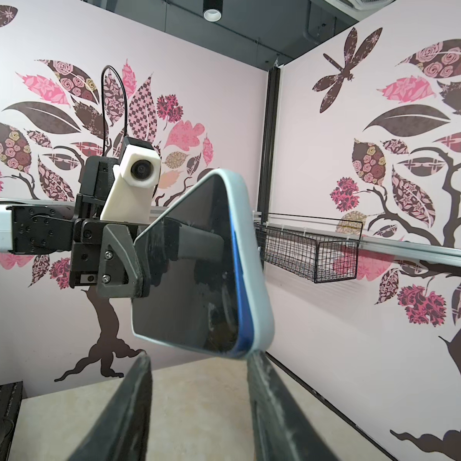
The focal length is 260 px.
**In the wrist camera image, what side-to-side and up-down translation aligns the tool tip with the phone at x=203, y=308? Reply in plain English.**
0.0cm right and 0.4cm up, roughly.

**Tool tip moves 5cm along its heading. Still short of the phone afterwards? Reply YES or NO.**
NO

